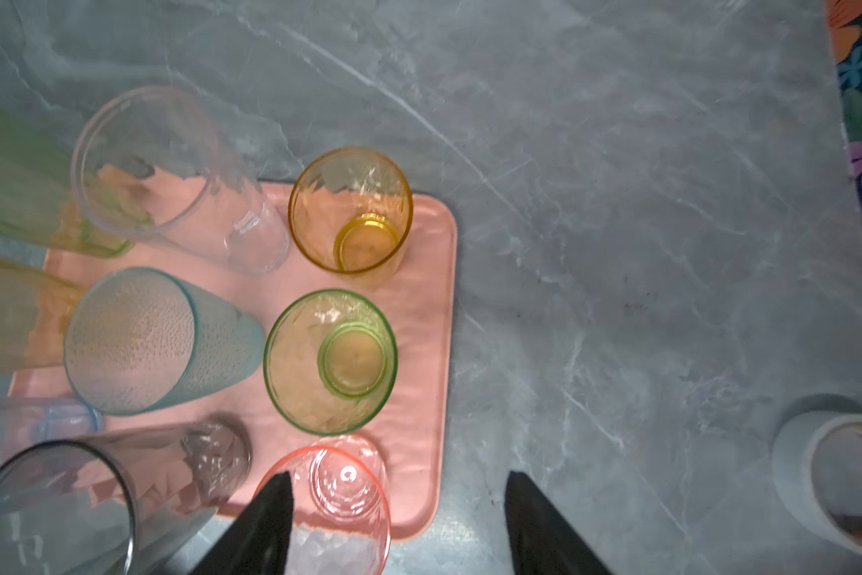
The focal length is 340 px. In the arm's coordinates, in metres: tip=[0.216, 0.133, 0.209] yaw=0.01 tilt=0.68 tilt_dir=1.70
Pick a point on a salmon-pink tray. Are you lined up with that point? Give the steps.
Salmon-pink tray: at (406, 431)
Going straight down, the gripper lands at: (415, 409)
Error right in the image ≈ -0.008 m
Error up in the image ≈ -0.017 m
Image right, in the arm's axes = (cos(yaw), sin(yaw)) = (cos(0.01), sin(0.01)) = (1.000, 0.010)
Image up, in the arm's axes = (-sin(yaw), cos(yaw)) = (-0.010, 1.000)
Move = error right × image right + error up × image up = -0.008 × (1.000, 0.010) + (-0.017) × (-0.010, 1.000) = (-0.008, -0.017) m
Target = tip + move = (0.216, 0.133) + (-0.008, -0.017) = (0.208, 0.116) m
Length of the move = √((-0.008)² + (-0.017)²) = 0.019 m
Lined up (within 0.02 m)? 0.019 < 0.02, so yes
